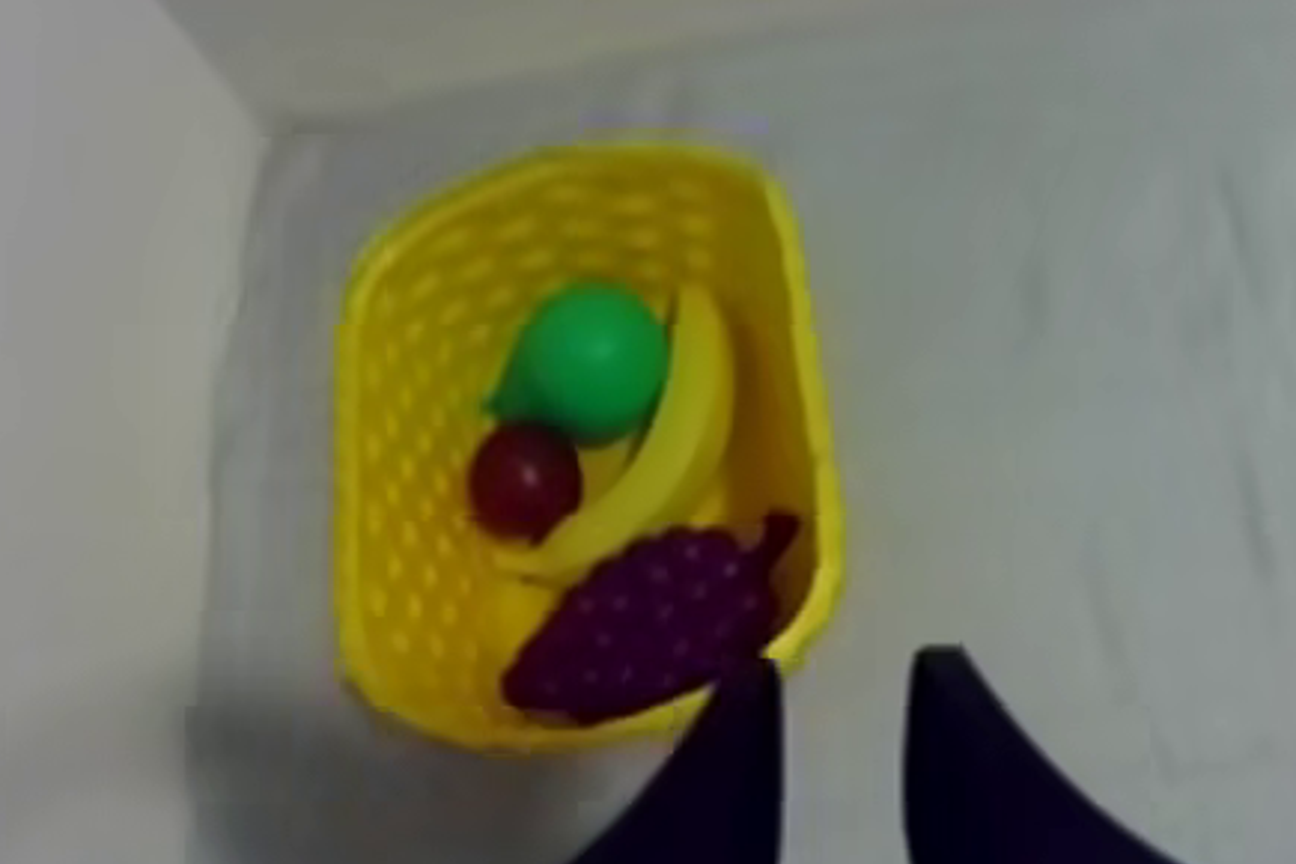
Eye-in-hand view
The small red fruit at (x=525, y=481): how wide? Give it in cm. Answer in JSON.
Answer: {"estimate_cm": 4.9}
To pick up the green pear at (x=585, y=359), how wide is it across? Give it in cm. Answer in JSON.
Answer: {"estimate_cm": 6.6}
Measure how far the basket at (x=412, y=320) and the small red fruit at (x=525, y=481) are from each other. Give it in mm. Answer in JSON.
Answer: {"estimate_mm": 83}
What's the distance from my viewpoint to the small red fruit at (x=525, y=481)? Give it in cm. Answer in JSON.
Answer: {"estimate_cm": 47.0}
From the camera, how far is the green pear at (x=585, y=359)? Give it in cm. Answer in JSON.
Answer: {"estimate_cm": 48.0}
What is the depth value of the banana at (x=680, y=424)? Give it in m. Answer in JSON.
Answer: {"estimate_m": 0.477}
